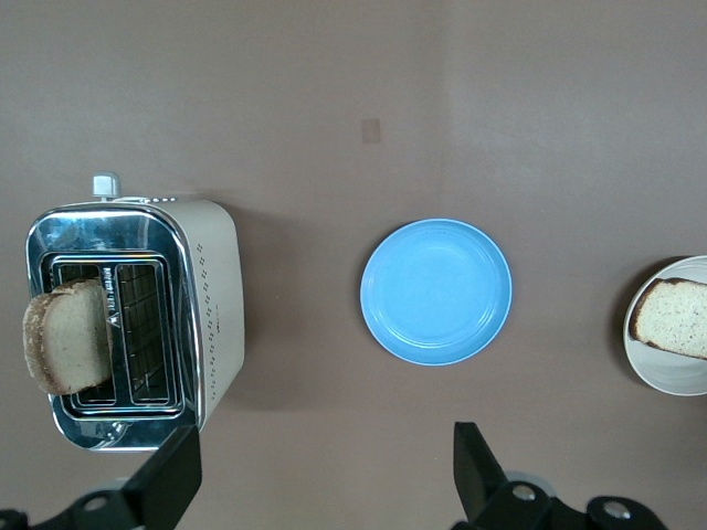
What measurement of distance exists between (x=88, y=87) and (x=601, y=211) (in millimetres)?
679

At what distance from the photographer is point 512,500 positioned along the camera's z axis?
0.331ft

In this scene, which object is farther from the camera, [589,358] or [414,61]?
[589,358]

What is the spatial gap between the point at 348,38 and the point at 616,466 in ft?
2.348

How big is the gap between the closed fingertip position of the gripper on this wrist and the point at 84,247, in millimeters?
335

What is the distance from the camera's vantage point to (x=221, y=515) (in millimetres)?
649

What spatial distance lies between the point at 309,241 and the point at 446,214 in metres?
0.185

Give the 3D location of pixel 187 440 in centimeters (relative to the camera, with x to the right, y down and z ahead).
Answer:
(-5.5, 5.5, 13.9)

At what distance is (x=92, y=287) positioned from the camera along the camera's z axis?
0.400 meters

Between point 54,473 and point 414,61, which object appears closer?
point 414,61

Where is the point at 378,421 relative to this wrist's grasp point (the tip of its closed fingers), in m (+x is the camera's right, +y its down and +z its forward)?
(0.041, 0.158, 0.457)

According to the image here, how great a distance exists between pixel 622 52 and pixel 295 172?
43.6 cm

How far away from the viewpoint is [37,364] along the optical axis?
0.360m

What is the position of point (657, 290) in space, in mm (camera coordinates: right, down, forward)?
(403, 28, 568)

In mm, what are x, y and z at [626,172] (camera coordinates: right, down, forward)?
(353, -127, 556)

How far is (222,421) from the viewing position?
2.032 feet

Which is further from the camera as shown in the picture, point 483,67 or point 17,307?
point 17,307

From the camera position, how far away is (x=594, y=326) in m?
0.596

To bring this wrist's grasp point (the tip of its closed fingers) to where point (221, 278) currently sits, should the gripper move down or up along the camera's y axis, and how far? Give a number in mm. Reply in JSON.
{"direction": "up", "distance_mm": 52}

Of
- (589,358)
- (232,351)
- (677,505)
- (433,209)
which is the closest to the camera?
(232,351)

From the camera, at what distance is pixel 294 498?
0.645 meters

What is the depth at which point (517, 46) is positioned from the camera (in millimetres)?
526

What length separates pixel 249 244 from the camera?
1.871 ft

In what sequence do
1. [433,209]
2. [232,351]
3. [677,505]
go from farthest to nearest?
[677,505], [433,209], [232,351]

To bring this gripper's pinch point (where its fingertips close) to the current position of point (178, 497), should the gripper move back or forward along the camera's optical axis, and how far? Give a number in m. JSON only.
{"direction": "back", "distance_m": 0.032}

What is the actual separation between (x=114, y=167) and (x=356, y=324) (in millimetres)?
378

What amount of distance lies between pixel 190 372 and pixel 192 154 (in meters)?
0.286
